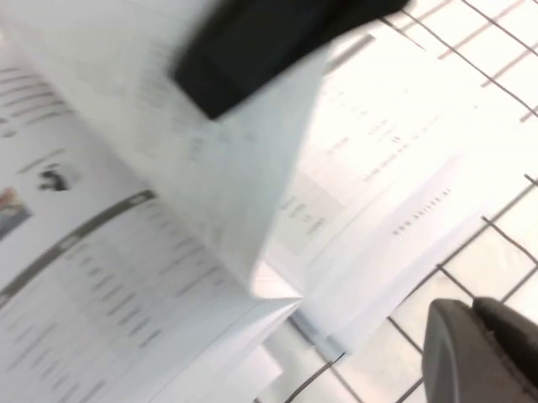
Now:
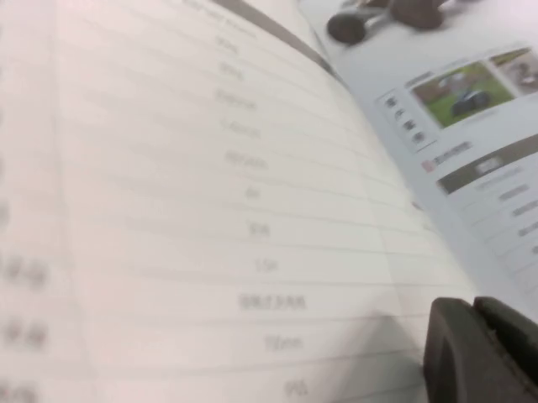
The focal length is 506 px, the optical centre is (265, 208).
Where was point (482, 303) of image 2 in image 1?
on the gripper
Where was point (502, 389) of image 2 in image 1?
on the gripper
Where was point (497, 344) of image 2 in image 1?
on the gripper
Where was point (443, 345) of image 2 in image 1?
on the gripper
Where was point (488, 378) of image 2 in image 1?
on the gripper
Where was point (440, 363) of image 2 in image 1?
on the gripper
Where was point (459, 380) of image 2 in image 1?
on the gripper
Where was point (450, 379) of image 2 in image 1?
on the gripper
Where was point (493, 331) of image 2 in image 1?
on the gripper
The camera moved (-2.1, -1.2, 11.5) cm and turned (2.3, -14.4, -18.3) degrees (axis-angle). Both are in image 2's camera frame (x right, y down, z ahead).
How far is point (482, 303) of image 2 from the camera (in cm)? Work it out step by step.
In image 1: it moves with the camera, so can't triangulate
Depth by eye ≈ 10.6 cm
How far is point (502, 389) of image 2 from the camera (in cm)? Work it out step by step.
In image 1: it moves with the camera, so can't triangulate
Depth by eye ≈ 7.6 cm
